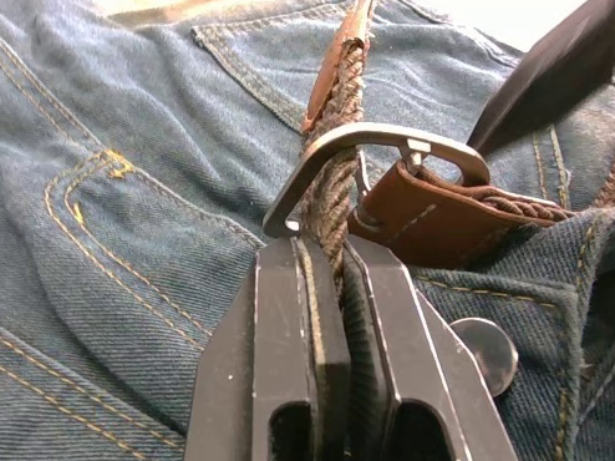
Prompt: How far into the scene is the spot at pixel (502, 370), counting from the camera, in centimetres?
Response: 8.8

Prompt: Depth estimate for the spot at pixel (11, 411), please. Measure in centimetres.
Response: 12.2

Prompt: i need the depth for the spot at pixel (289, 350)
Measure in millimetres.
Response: 60

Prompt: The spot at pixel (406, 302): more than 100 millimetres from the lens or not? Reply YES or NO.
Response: NO.

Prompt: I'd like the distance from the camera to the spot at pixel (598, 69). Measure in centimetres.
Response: 12.1

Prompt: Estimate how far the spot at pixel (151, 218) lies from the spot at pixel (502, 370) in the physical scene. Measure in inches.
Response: 4.9

